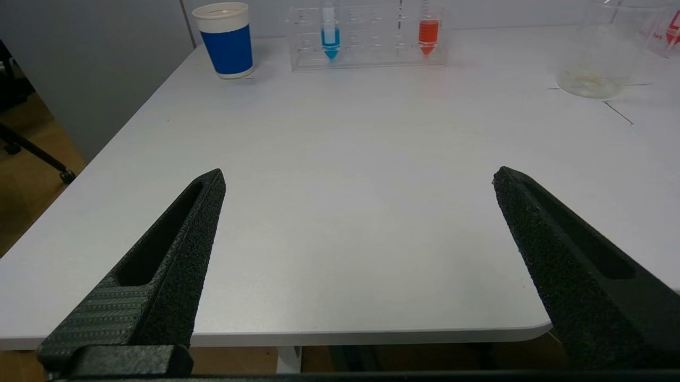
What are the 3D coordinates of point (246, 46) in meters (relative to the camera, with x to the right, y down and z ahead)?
(-0.137, -0.217, 0.522)

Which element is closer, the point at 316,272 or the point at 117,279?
the point at 117,279

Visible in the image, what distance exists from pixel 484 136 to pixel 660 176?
159 millimetres

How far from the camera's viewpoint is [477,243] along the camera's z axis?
10.63 inches

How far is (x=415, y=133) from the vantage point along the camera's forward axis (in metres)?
0.393

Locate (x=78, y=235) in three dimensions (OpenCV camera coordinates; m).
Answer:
(-0.229, 0.042, 0.301)

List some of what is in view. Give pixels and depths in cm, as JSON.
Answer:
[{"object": "orange tube", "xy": [428, 34], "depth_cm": 52.6}, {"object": "blue tube", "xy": [329, 36], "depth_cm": 52.6}]

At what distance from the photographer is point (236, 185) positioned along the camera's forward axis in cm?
34.0

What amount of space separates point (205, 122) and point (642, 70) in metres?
0.617

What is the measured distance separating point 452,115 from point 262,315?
1.055 ft

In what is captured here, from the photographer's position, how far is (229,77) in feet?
1.760

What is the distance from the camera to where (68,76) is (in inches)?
31.73

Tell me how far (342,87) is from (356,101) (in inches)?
2.01

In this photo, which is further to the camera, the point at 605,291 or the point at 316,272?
the point at 316,272

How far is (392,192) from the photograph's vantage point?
319 millimetres

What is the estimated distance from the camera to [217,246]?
28.2cm

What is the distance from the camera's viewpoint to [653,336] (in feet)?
0.204

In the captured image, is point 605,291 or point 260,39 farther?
point 260,39
